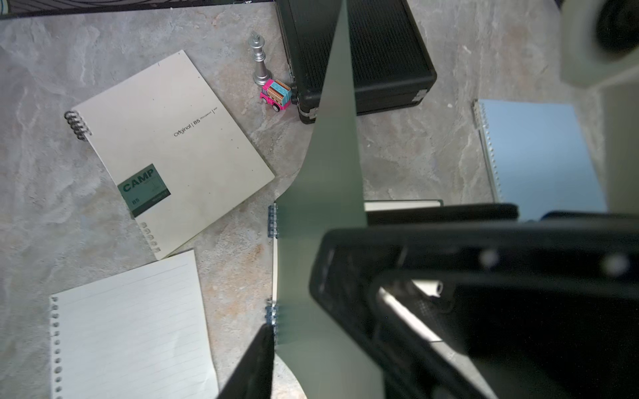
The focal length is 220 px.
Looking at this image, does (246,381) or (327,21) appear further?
(327,21)

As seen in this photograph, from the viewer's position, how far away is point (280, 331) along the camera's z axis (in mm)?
283

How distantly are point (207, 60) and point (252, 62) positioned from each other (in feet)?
0.241

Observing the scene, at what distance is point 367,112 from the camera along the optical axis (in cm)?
36.3

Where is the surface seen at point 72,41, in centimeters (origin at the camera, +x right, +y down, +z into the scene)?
(-40.0, -25.1, 36.8)

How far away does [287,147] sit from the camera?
1.151ft

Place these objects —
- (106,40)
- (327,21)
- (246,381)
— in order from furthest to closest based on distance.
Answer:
(106,40) → (327,21) → (246,381)

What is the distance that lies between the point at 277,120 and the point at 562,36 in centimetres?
60.5

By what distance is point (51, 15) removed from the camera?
0.380 m

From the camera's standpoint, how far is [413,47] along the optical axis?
0.336 m

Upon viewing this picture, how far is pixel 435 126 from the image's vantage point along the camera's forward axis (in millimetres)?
380

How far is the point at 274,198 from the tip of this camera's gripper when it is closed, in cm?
25.0

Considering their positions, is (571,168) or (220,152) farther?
(571,168)

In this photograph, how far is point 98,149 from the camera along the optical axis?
328 mm

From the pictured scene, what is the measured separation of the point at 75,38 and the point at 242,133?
0.323 metres

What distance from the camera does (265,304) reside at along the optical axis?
0.296 metres

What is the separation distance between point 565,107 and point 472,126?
0.640ft

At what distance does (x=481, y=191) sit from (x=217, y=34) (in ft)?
1.667

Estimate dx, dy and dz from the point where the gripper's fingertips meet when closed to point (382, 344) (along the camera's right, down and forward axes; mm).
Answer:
(15, -20, -44)

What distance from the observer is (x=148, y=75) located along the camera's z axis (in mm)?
362

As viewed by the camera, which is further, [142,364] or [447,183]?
[447,183]

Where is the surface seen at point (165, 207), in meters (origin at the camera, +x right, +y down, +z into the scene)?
(-0.212, 0.005, 0.316)

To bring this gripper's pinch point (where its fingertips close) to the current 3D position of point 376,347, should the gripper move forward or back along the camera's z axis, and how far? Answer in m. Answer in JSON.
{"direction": "back", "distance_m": 0.044}

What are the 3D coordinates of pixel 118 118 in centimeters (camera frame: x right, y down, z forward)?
(-30.0, -12.3, 34.2)

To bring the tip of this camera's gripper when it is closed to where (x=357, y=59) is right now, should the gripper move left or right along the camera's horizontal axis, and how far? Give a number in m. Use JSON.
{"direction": "right", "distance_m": 0.061}

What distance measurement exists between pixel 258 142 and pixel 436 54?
0.366 metres

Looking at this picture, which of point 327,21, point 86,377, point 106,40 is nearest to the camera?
point 86,377
